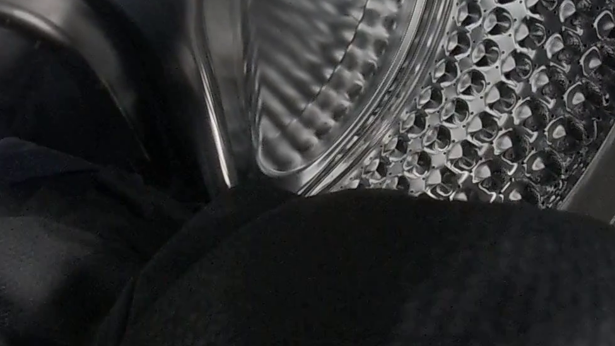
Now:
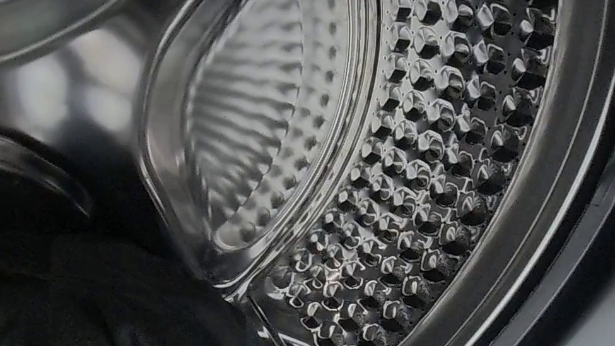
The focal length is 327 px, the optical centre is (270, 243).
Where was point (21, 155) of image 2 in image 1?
[53, 3]
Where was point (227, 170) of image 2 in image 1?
[281, 63]
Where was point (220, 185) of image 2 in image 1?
[271, 80]
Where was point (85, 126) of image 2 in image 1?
out of view
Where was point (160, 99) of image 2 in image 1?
out of view
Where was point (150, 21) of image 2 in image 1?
out of view
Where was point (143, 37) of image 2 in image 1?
out of view
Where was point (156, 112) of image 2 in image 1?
out of view
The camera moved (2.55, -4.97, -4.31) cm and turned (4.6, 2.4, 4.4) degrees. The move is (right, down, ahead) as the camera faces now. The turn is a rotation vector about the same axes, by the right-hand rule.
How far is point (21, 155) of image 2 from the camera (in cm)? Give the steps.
Same point in image 1: (53, 3)
Lens distortion: too large to triangulate
Estimated depth ≈ 17.1 cm
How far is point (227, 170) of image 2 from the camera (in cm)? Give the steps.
Same point in image 1: (281, 63)
Lens distortion: too large to triangulate
Estimated depth ≈ 26.8 cm
